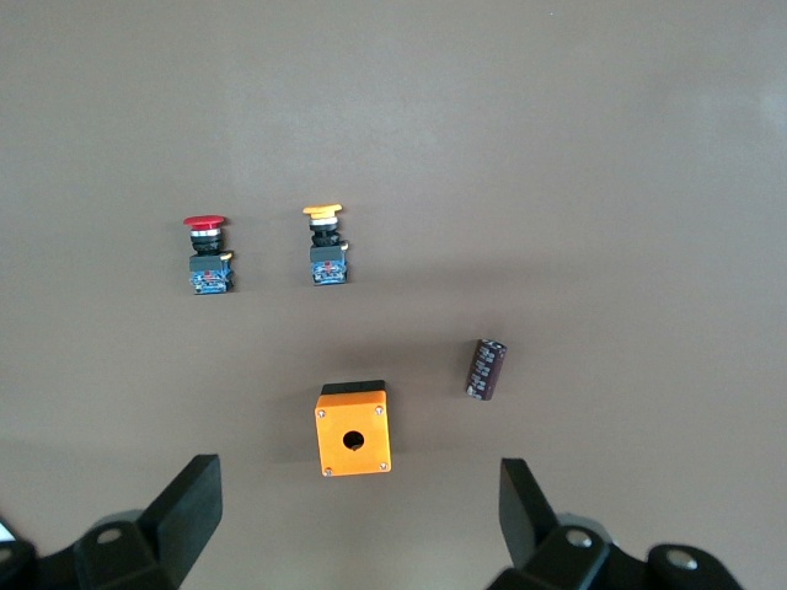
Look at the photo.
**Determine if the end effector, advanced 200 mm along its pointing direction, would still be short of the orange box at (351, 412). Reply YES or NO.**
YES

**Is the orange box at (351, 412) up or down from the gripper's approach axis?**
down

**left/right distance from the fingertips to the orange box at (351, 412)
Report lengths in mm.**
32 to the left

